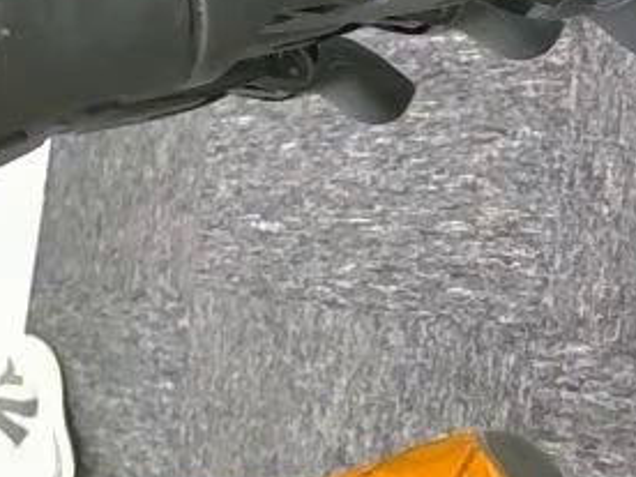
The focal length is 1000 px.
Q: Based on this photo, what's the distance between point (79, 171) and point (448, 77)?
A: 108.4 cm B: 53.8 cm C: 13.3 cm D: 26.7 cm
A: B
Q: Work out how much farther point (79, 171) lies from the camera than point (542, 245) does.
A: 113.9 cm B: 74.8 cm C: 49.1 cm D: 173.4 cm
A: C
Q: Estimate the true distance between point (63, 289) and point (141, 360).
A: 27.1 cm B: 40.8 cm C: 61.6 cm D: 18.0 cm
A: D
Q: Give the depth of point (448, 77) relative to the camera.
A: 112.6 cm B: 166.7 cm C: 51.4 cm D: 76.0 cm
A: D
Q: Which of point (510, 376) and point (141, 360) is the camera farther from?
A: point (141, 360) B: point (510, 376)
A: A
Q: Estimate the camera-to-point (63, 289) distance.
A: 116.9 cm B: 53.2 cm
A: A
